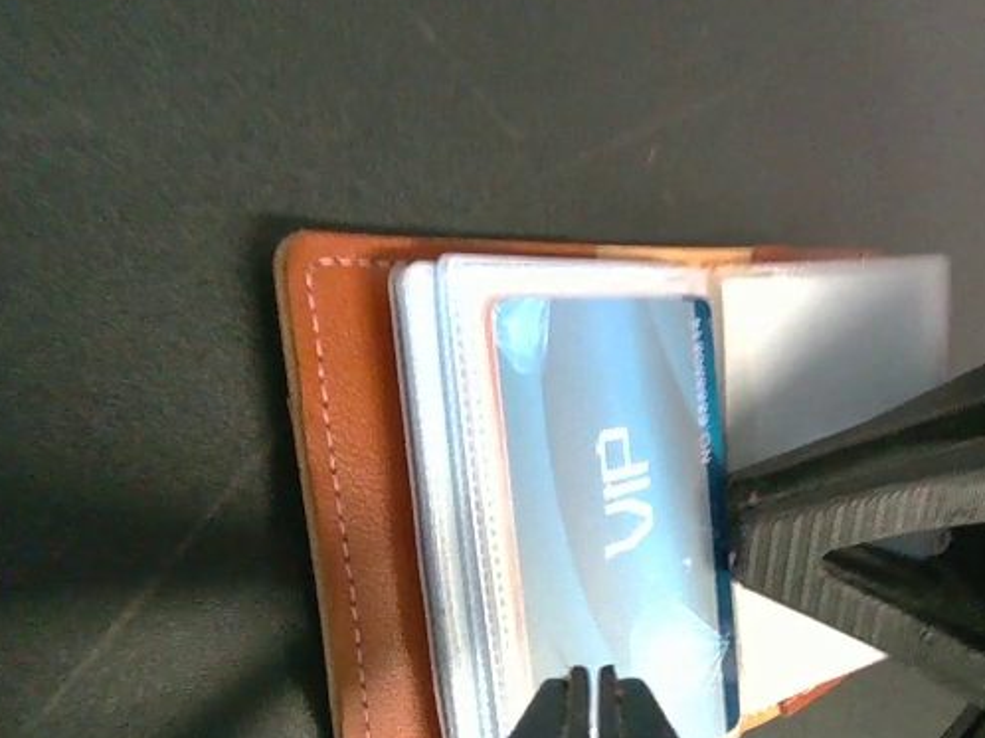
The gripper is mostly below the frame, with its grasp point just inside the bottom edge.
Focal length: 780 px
the brown cover located at <331, 274> side relative to gripper (left/right): left
the brown cover located at <331, 274> vertical offset from gripper line, tool frame: up 0.05 meters
the brown cover located at <331, 274> forward distance from tips along the approach axis: 0.03 meters
